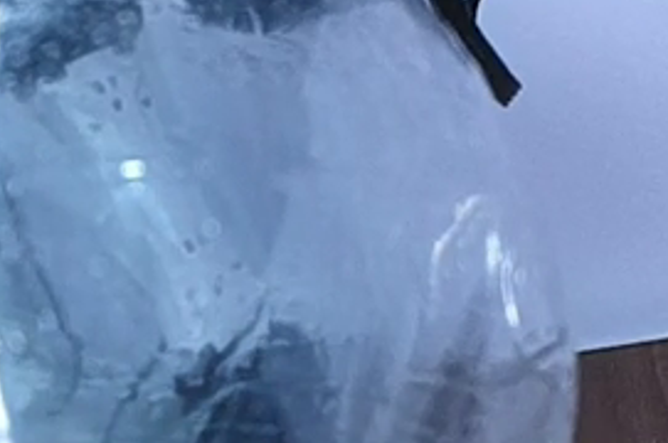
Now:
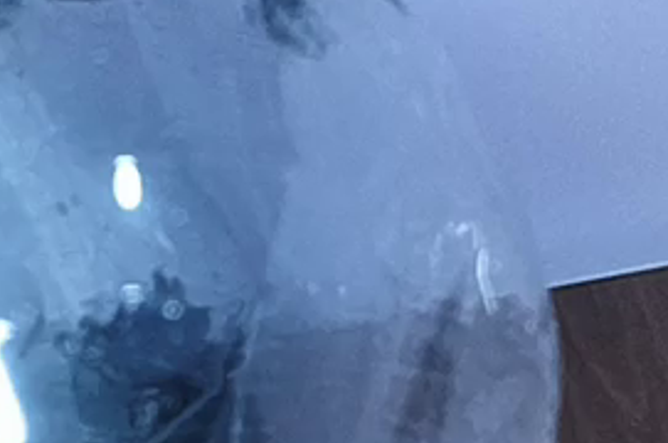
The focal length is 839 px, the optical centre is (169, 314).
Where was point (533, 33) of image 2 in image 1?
[659, 76]
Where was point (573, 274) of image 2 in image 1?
out of view
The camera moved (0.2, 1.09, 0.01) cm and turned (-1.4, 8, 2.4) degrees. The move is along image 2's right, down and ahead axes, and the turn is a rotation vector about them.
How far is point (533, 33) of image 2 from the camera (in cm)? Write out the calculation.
Match in image 1: (659, 76)
Lens distortion: too large to triangulate
Depth by eye ≈ 56.1 cm
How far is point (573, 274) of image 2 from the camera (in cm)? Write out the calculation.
Match in image 1: out of view, so can't triangulate
Depth by eye ≈ 66.1 cm
